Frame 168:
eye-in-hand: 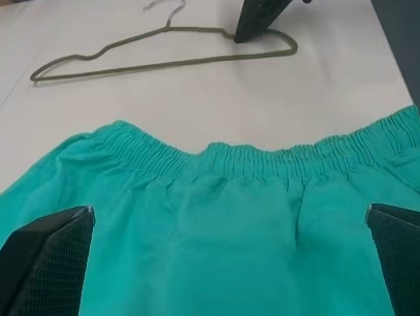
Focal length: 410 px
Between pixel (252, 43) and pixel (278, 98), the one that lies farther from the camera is pixel (252, 43).
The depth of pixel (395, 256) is 4 inches.
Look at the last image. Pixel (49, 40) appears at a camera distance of 21 inches.
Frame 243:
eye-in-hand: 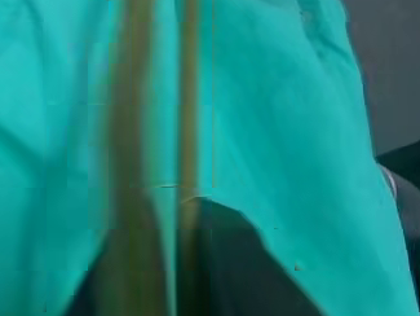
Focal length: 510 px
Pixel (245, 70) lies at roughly 8 inches from the camera.
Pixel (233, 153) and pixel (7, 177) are 3 inches apart.
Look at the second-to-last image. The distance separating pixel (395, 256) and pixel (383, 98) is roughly 9 inches.
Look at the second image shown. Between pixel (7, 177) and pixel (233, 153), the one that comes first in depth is pixel (7, 177).
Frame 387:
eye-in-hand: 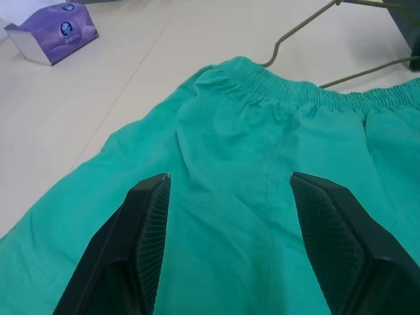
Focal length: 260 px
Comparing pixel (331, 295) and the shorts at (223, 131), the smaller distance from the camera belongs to pixel (331, 295).
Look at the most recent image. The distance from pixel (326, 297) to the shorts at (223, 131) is 7 inches.
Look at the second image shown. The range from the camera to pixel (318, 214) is 7 inches.
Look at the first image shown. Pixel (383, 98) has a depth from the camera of 12 inches.
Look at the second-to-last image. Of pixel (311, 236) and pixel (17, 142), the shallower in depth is pixel (17, 142).
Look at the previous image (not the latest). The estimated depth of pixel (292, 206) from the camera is 7 inches.
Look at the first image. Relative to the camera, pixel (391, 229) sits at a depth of 4 inches.
